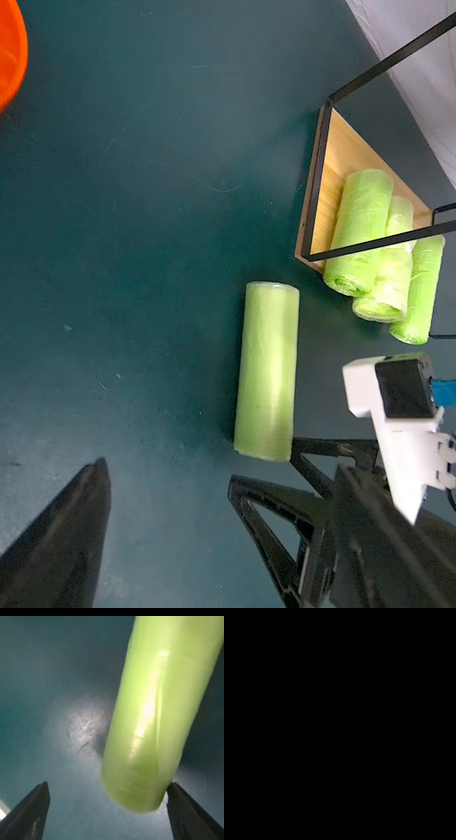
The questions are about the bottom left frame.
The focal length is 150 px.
Q1. What translation, sideways and vertical only, points the jaws at the loose light green roll at column 165, row 691 (inches)? Positive means right and down.
A1. +1.0, -2.4

